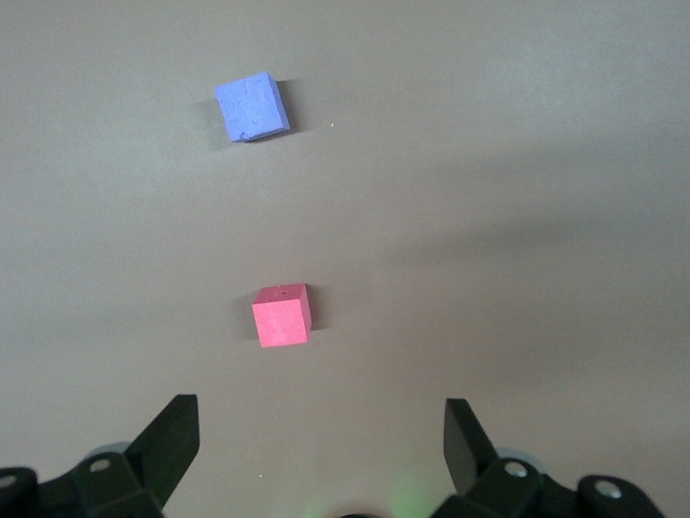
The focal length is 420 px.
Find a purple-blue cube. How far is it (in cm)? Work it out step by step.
Pixel: (250, 101)
Edges: (243, 79), (261, 137)
Apparent span = sqrt((261 - 243)^2 + (137 - 79)^2) = 61 px
Real span: about 6.2 cm
Depth = focal length * real span / apparent span = 420 * 6.2 / 61 = 42.7 cm
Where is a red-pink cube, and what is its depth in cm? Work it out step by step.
Pixel: (281, 307)
Edges: (277, 286), (287, 345)
Apparent span = sqrt((287 - 277)^2 + (345 - 286)^2) = 60 px
Real span: about 7.8 cm
Depth = focal length * real span / apparent span = 420 * 7.8 / 60 = 54.6 cm
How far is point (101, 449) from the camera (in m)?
0.637
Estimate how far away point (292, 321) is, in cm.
51.8
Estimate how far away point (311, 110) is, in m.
0.507
